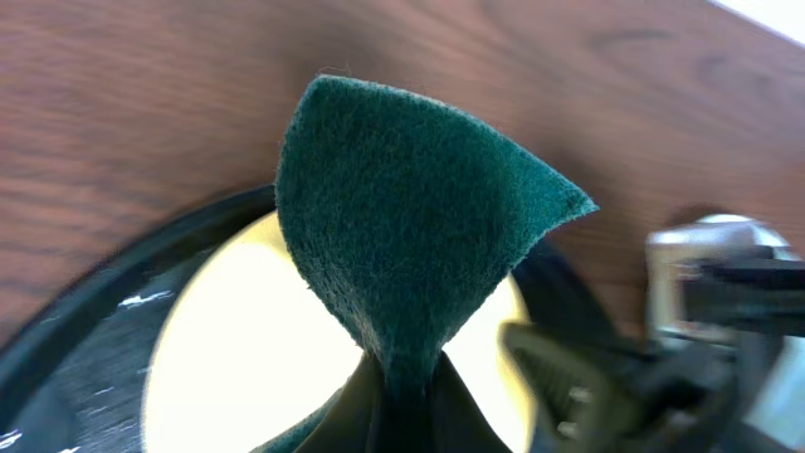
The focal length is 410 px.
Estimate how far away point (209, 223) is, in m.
0.188
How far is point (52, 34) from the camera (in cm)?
18.6
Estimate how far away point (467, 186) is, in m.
0.084
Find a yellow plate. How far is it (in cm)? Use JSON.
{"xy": [255, 357], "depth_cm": 19.3}
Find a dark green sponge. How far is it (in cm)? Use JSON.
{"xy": [420, 203], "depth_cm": 8.3}
